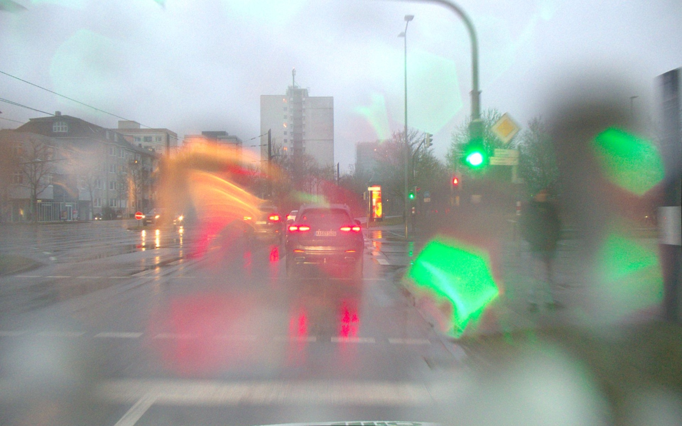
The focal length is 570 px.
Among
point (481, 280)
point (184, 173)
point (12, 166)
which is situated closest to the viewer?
point (481, 280)

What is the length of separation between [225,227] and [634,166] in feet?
105

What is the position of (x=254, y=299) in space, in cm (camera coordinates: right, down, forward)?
(-198, 184, 1236)

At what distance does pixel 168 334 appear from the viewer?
699cm

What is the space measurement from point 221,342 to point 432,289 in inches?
205

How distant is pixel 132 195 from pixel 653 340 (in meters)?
44.1

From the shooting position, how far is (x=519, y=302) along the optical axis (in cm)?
1054

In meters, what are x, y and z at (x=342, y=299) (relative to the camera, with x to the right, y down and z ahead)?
(-0.08, 1.89, 12.59)

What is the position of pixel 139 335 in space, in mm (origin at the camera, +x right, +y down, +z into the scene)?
(-2500, 1455, 6937)

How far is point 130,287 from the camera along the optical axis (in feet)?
147

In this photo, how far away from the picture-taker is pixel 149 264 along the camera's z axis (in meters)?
45.3

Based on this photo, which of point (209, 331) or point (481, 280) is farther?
point (481, 280)

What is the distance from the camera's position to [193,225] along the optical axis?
4349 centimetres

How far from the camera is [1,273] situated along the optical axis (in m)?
13.3

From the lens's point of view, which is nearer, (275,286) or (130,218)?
(275,286)

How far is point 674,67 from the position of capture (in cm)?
634

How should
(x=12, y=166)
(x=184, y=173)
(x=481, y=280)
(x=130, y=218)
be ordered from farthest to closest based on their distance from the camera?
(x=12, y=166) > (x=184, y=173) > (x=130, y=218) > (x=481, y=280)

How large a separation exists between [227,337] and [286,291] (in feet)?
18.5

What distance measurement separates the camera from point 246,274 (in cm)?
1244

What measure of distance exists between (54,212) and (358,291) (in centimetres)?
7783

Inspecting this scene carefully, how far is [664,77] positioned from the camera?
6355mm

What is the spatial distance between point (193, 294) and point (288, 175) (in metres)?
3.53

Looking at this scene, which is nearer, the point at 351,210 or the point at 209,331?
the point at 209,331
